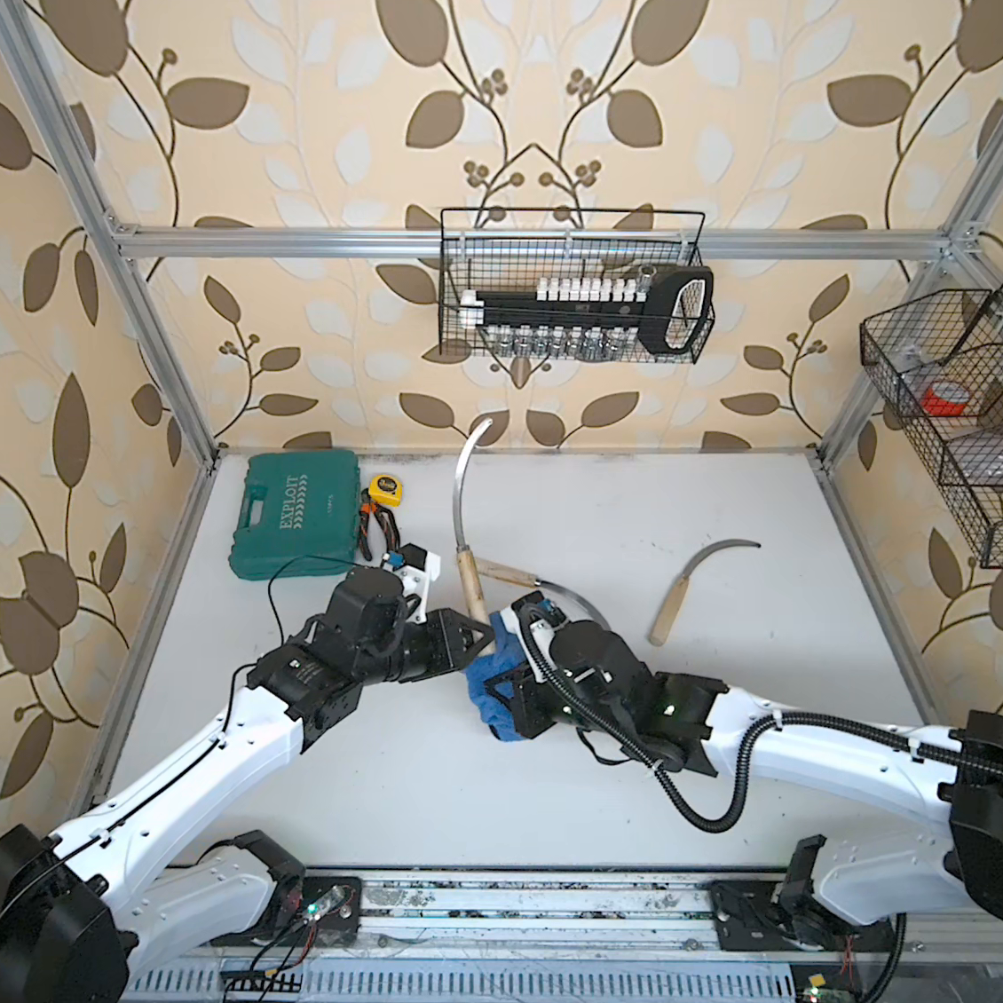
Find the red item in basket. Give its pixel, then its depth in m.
(932, 404), 0.825 m
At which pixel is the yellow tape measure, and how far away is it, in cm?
(385, 488), 115.1 cm
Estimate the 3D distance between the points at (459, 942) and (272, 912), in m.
0.219
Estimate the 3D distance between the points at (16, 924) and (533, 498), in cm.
94.7
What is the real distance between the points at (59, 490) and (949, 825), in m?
0.994
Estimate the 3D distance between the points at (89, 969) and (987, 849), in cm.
56.6
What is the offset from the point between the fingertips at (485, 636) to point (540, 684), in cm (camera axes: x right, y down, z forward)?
5.9, 3.8, -7.4
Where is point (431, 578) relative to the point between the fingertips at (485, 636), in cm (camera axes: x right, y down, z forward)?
-6.0, -7.3, -3.8
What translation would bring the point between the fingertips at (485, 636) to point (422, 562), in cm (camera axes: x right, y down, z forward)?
-7.1, -9.1, -3.7
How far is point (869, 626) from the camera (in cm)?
100.8
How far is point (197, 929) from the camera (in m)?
0.557
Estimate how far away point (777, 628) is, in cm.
99.0
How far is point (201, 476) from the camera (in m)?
1.265
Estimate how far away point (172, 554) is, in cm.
115.2
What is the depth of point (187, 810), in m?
0.463
